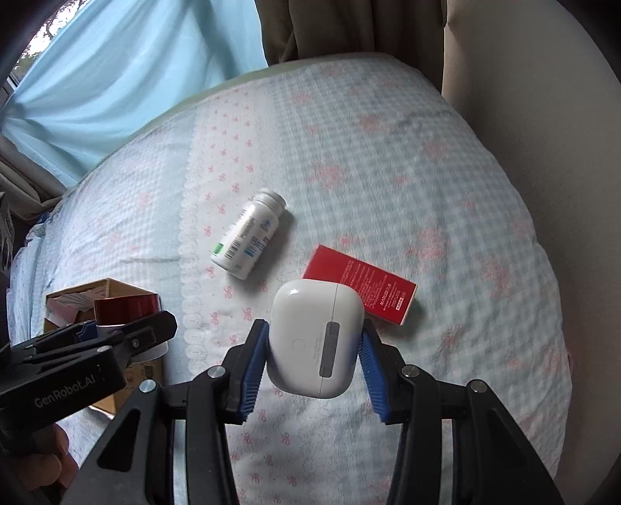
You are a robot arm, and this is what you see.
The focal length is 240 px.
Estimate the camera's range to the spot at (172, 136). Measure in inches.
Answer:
Depth: 16.1 inches.
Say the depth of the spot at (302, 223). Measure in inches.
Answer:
It's about 11.1 inches away.
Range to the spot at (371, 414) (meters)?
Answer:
0.201 meters or so.
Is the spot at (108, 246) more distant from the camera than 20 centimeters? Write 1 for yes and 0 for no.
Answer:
1
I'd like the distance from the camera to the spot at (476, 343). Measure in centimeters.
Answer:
19.7 centimeters or so.
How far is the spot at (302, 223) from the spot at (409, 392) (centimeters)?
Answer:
I get 23.9 centimeters.
